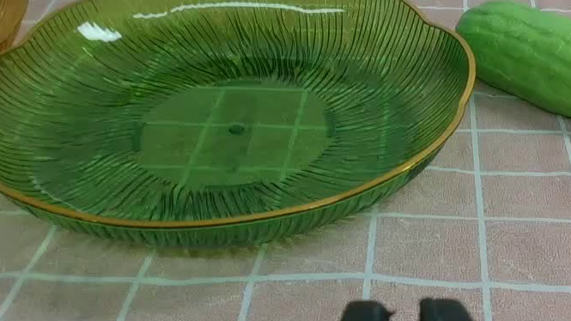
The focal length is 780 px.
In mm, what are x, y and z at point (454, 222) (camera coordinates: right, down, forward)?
(76, 28, 345)

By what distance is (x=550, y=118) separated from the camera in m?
0.409

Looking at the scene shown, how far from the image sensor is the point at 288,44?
47.3 cm

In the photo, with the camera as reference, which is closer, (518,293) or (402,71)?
(518,293)

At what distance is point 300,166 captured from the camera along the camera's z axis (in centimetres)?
39.1

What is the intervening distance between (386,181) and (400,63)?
0.428 feet

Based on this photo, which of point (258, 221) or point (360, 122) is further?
point (360, 122)

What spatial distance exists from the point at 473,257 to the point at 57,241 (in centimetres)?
18.3

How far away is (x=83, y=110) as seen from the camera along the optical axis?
43.4 cm

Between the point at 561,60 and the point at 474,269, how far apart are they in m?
0.136

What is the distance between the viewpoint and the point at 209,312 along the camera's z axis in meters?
0.314

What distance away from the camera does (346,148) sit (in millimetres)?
398

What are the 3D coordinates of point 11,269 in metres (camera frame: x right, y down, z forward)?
(-0.115, 0.046, 0.350)

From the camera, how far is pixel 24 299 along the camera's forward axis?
0.334 metres

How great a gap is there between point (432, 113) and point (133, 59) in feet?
0.609

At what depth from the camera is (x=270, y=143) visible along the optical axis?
0.412 m

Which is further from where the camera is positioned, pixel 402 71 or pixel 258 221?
pixel 402 71

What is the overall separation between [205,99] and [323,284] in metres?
0.170

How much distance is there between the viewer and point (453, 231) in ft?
1.114

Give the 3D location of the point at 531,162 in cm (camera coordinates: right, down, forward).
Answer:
(12.2, 0.1, 37.8)
